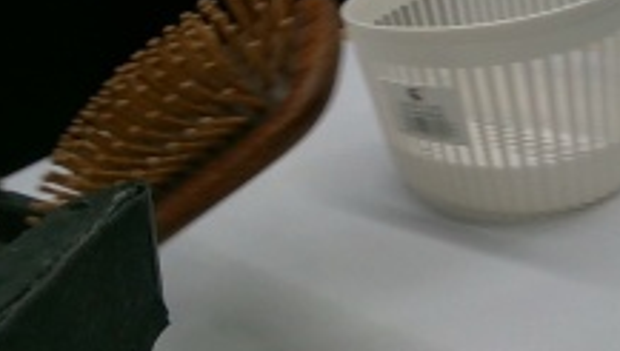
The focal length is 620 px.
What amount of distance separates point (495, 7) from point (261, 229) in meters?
0.187

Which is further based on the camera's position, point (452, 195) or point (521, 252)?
point (452, 195)

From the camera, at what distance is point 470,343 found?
0.763ft

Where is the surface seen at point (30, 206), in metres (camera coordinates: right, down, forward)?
(-0.109, 0.012, 0.258)

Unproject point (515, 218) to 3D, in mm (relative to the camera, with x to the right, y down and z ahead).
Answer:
(99, 21, 291)

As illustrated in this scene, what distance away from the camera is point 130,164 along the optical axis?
0.716 ft

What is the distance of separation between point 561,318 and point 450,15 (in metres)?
0.211

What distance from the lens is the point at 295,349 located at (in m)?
0.261

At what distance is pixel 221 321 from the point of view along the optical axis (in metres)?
0.295

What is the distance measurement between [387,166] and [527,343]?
171 mm

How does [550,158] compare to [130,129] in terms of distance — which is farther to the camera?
[550,158]

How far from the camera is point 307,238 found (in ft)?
1.096

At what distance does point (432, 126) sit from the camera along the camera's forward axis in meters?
0.285

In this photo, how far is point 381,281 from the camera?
0.282m

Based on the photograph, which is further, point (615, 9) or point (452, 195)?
point (452, 195)

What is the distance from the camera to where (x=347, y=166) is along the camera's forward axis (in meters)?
0.392

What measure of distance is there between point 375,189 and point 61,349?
292 mm

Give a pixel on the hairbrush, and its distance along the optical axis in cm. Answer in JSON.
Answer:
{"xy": [195, 92], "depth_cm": 20.5}

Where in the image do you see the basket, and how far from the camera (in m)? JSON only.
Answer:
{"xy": [515, 92], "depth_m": 0.251}
